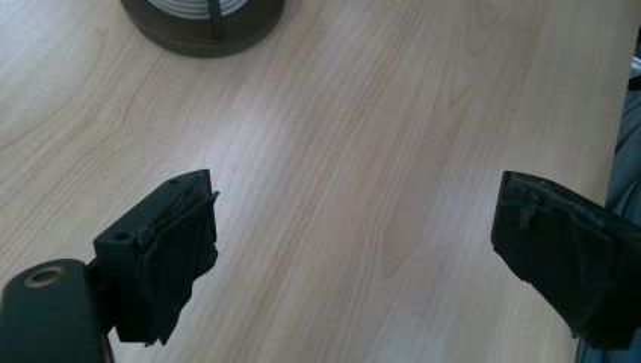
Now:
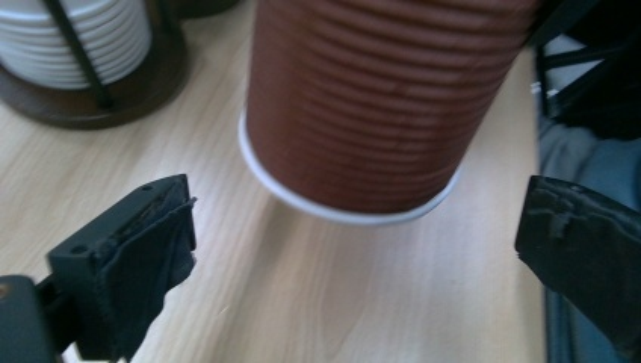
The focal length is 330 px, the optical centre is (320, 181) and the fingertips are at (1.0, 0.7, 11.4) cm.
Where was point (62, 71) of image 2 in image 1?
[189, 3]
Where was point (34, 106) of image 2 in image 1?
[162, 32]
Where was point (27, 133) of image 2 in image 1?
[156, 56]
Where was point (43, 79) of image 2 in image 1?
[171, 8]
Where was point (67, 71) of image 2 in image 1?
[193, 3]
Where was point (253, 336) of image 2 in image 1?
[324, 247]
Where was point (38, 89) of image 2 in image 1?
[166, 17]
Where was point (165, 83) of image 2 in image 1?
[267, 20]
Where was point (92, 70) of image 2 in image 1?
[217, 2]
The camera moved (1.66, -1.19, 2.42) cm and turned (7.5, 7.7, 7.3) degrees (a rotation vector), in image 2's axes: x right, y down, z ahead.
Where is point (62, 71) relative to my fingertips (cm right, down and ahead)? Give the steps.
In image 1: (189, 3)
Lens distortion: small
Corrected for the turn = (189, 3) rotated by (-7.5, -7.7, -7.3) degrees = (124, 66)
Shift in x = 124 − 62 = 62 px
Pixels from centre = 124 − 320 = -196 px
Depth = (focal length × move right − pixels from centre × move ahead) ÷ shift = (330 × 1.66 − (-196) × 2.42) ÷ 62 = (547.8 − (-474.32)) ÷ 62 = 1022.12 ÷ 62 = 16.5 cm
Right of the camera ≈ -13.1 cm
Down from the camera ≈ -5.6 cm
From the fingertips = (right, down, depth) − fingertips = (-13.1, -5.6, 16.5) − (1.0, 0.7, 11.4) = (-14.1, -6.3, 5.1) cm
Between the fingers? no
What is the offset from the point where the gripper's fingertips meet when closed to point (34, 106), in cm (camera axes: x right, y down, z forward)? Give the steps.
In image 1: (162, 32)
Lens distortion: small
Corrected for the turn = (162, 32) rotated by (-7.5, -7.7, -7.3) degrees = (97, 96)
Shift in x = 97 − 34 = 63 px
Pixels from centre = 97 − 320 = -223 px
Depth = (focal length × move right − pixels from centre × move ahead) ÷ shift = (330 × 1.66 − (-223) × 2.42) ÷ 63 = (547.8 − (-539.66)) ÷ 63 = 1087.46 ÷ 63 = 17.3 cm
Right of the camera ≈ -15.2 cm
Down from the camera ≈ -4.0 cm
From the fingertips = (right, down, depth) − fingertips = (-15.2, -4.0, 17.3) − (1.0, 0.7, 11.4) = (-16.2, -4.7, 5.9) cm
Between the fingers? no
